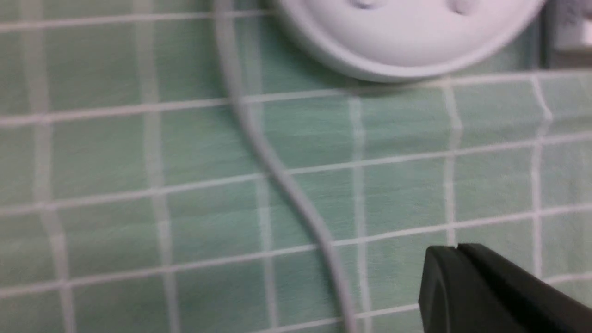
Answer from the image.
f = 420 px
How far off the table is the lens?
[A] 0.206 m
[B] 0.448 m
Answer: A
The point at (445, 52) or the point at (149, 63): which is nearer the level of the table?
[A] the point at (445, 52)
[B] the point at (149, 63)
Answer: B
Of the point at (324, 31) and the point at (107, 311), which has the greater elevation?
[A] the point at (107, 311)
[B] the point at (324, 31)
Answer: B
